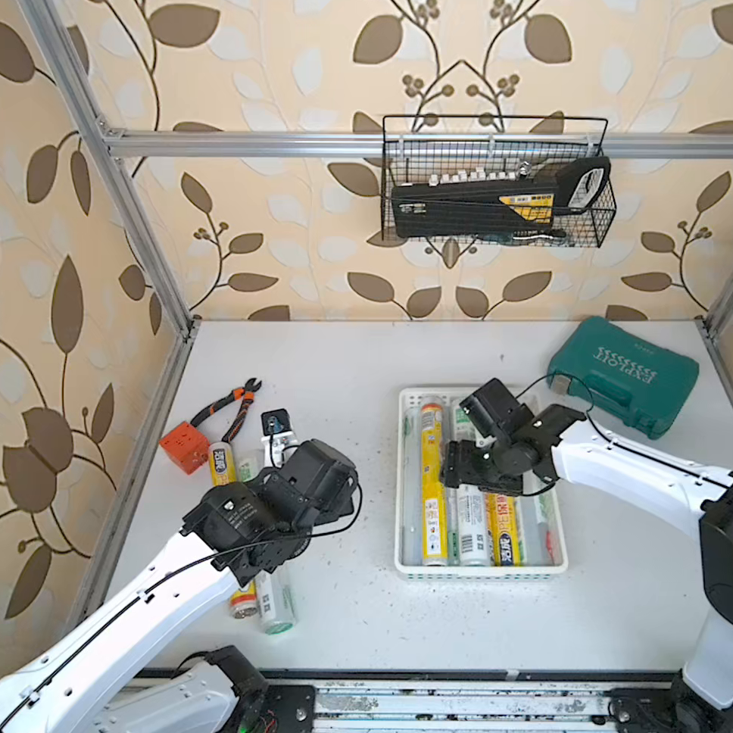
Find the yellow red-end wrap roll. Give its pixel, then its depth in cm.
(244, 603), 82.5 cm
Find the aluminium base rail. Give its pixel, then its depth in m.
(363, 712), 0.766 m
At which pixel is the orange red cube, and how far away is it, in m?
(184, 445), 0.969 m
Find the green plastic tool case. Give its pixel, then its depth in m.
(601, 360), 1.096 m
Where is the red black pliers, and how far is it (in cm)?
(246, 394), 109.1 cm
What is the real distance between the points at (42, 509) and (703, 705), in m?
0.92
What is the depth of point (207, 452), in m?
0.99
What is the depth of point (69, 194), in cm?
89.2
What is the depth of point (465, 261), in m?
1.14
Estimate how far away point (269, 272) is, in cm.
117.4
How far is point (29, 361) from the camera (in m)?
0.79
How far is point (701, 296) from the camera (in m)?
1.22
